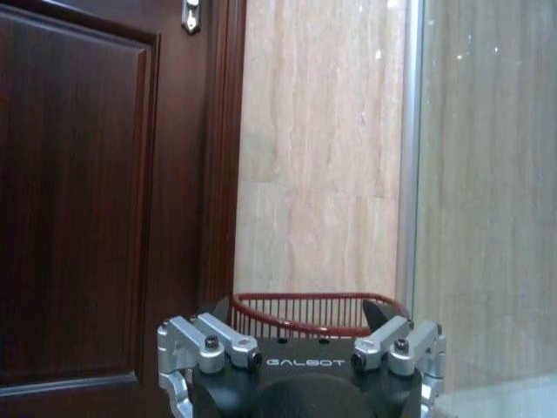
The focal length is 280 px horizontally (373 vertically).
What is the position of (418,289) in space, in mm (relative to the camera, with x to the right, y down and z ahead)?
(382, 166, 812)

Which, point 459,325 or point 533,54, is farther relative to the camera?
point 533,54

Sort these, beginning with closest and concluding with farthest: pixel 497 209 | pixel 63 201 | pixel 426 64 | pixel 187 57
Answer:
pixel 63 201, pixel 187 57, pixel 426 64, pixel 497 209

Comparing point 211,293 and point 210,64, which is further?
point 210,64

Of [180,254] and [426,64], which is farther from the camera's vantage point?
[426,64]

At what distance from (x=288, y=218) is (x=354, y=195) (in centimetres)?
19.4

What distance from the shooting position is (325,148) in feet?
2.379

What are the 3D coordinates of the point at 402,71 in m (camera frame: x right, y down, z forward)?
(0.341, -0.304, 0.821)

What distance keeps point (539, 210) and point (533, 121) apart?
24.4 centimetres

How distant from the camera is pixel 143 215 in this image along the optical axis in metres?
0.660

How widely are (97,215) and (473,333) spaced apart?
1098mm

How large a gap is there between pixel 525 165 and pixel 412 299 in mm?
647

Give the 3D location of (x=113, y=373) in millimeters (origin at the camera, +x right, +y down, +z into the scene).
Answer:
(-395, 278, 648)

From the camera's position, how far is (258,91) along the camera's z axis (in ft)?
2.178

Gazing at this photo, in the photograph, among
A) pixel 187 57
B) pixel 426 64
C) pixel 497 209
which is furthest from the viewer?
pixel 497 209

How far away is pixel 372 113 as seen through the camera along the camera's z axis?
780 millimetres

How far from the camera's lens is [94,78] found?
624 mm

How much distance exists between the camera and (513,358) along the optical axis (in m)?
0.970

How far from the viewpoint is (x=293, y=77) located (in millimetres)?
697

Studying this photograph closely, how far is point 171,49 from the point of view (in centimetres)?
68.2

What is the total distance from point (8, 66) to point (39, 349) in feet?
1.446

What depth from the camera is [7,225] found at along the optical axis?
57.2cm

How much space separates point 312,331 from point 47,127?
2.059 feet
